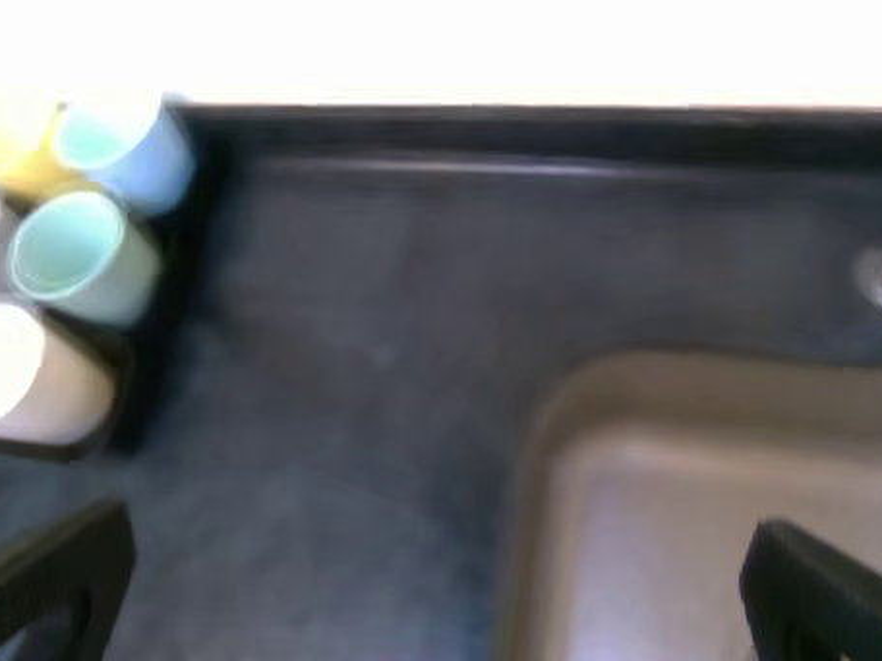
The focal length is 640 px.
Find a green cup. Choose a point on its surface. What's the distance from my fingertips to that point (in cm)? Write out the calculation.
Where the fingertips would meet: pixel (439, 513), depth ≈ 9.9 cm
Green cup: pixel (82, 256), depth ≈ 42.4 cm
Forward = object depth - fingertip depth = 42.4 - 9.9 = 32.5 cm
Right of the fingertips ≈ -24.0 cm
Down from the fingertips ≈ -7.3 cm
Straight-line distance = sqrt(forward^2 + right^2 + down^2) = sqrt(32.5^2 + (-24.0)^2 + (-7.3)^2) = 41.1 cm
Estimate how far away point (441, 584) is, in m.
0.360
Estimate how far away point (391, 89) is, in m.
0.450
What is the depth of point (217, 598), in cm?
37.7
